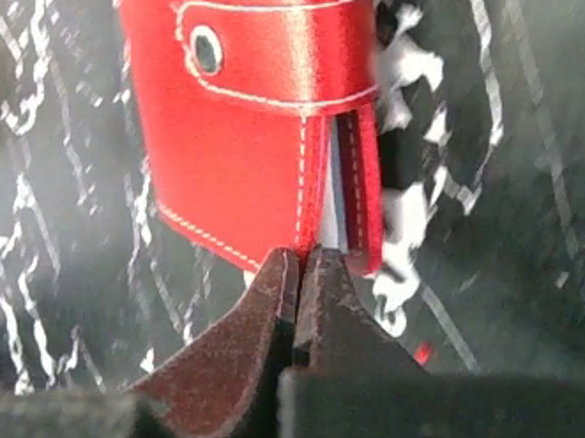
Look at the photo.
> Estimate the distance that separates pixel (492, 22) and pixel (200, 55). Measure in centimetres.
5.4 centimetres.
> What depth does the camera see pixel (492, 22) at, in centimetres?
12.8 centimetres.
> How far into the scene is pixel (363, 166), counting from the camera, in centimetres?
14.5 centimetres.
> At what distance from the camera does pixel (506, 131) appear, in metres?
0.135 metres.
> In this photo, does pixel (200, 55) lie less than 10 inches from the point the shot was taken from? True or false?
True.
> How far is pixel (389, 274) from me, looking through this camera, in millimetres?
172 millimetres.
